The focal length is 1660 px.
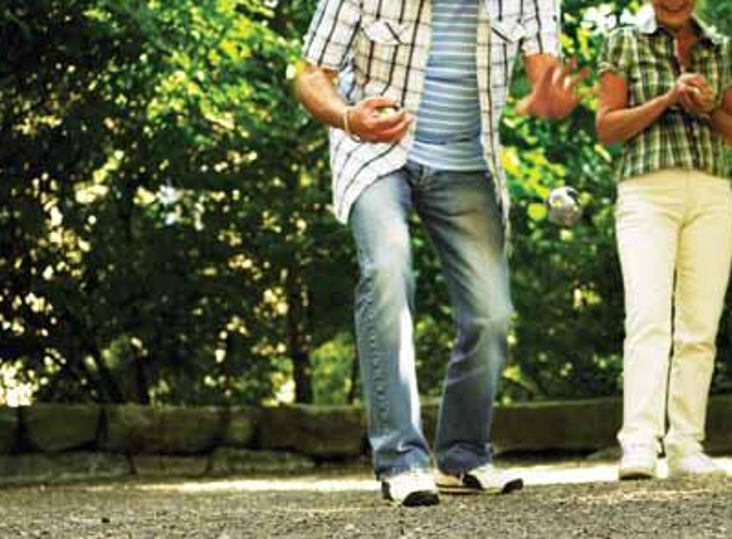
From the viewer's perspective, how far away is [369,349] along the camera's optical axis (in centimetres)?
493

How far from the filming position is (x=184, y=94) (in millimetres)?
8368

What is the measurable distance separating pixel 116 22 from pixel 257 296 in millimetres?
2455

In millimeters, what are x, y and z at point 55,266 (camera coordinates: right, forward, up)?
(-1670, 9063, 14)

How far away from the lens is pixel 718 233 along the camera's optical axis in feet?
18.5

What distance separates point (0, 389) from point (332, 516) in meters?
4.93

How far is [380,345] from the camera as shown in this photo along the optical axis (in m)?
4.88

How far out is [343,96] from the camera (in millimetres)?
5167

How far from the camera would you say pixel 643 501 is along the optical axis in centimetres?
465

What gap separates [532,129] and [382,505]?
6095 mm

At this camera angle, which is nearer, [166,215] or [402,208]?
[402,208]

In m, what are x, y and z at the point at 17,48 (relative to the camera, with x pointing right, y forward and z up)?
(-1.67, 8.08, 1.06)

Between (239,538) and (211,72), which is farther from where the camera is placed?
(211,72)

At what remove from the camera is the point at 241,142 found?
31.2ft

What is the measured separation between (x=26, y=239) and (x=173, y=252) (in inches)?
34.8

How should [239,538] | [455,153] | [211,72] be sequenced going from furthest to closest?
[211,72], [455,153], [239,538]

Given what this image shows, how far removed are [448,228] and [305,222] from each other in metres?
4.53

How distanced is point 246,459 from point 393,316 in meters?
4.06

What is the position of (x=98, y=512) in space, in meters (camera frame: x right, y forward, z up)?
(-0.88, 5.50, -0.80)

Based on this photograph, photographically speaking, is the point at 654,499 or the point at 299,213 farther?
the point at 299,213

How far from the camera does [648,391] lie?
543cm

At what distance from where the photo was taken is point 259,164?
31.7ft

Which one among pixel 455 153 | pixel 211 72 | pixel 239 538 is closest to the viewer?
pixel 239 538
